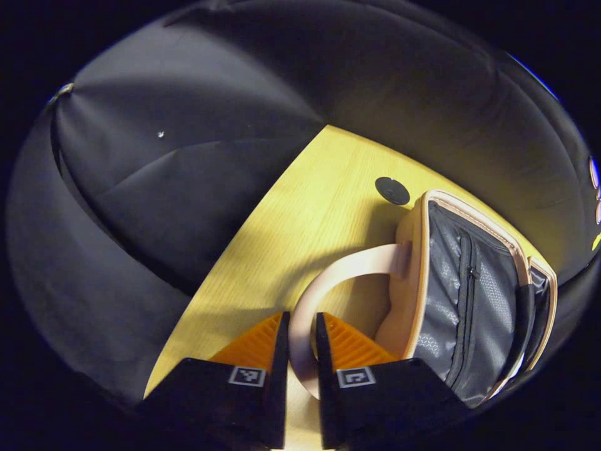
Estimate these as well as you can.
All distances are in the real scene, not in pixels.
What distance separates the spot at pixel 406,137 from the spot at pixel 328,93?
It comes to 0.152 m.
Depth check: is the spot at pixel 345,209 in front of the spot at pixel 406,137 from the camera's point of view?
yes
Length of the straight line joining the spot at pixel 383,233 and the spot at pixel 345,209?
Best guess: 0.058 m.
what is distance of the spot at pixel 277,341 to the camera
0.098 m, roughly.
What is the direct line distance between the spot at pixel 277,341 and the spot at pixel 461,212?
It comes to 0.245 m.
